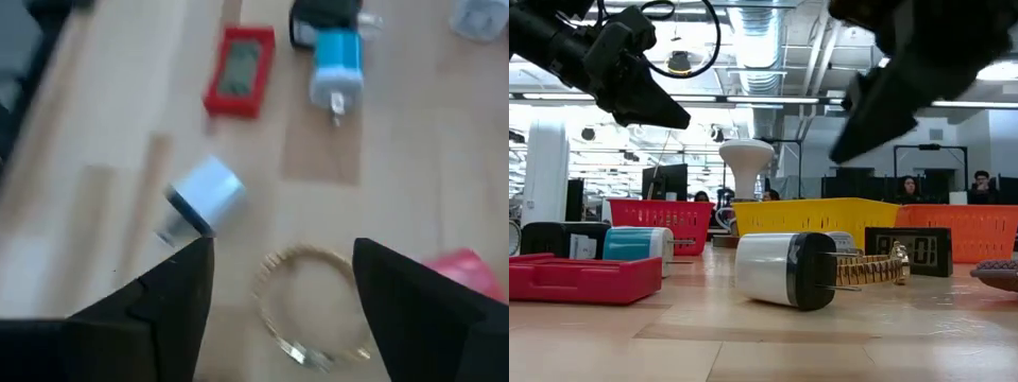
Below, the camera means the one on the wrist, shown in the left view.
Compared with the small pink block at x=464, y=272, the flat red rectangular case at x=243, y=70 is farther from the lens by 7.5 cm.
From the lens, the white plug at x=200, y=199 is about 17.8 cm away.
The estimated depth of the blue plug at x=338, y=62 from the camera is 19.3 cm.
